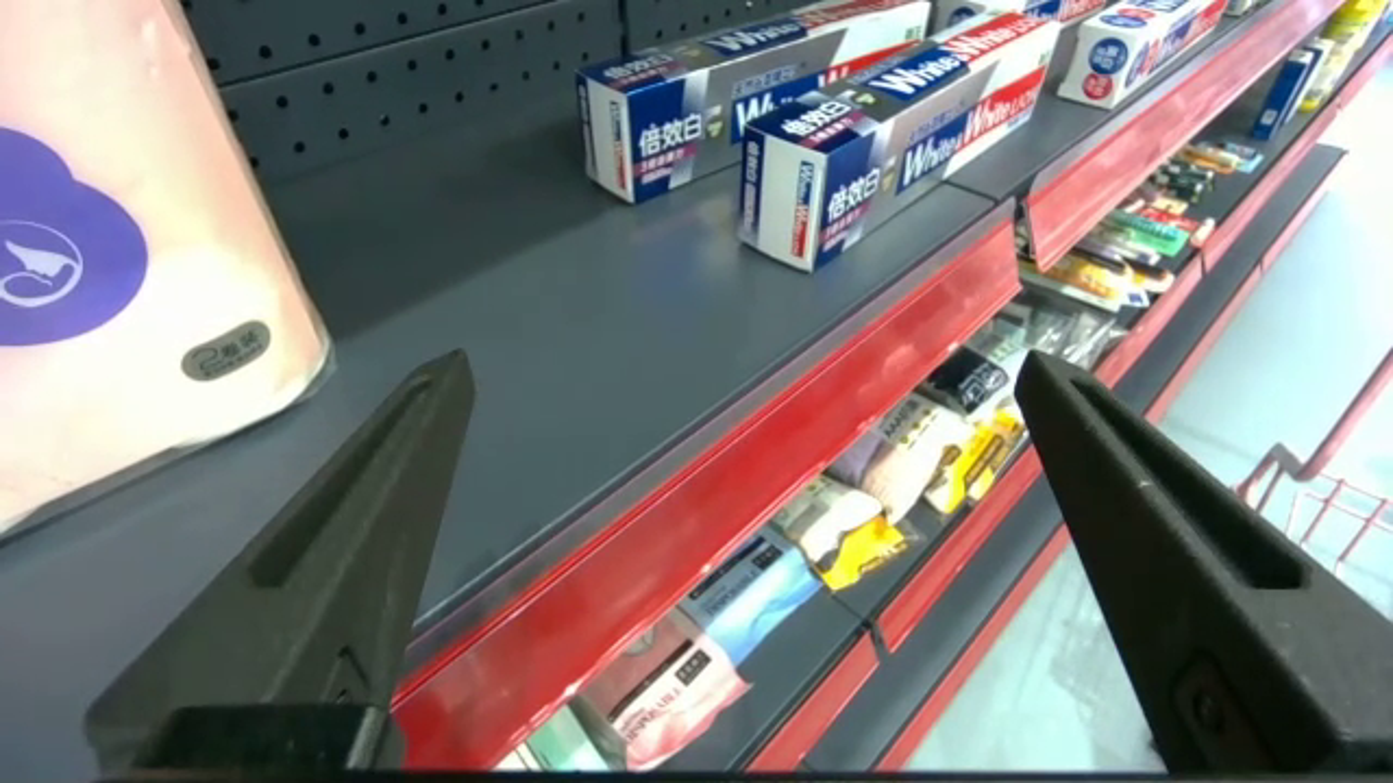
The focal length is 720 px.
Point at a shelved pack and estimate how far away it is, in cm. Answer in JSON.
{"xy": [854, 151], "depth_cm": 28.9}
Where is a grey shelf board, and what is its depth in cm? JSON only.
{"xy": [621, 318], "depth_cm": 29.8}
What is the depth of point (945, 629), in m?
1.032
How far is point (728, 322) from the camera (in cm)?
29.3
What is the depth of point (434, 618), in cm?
20.0
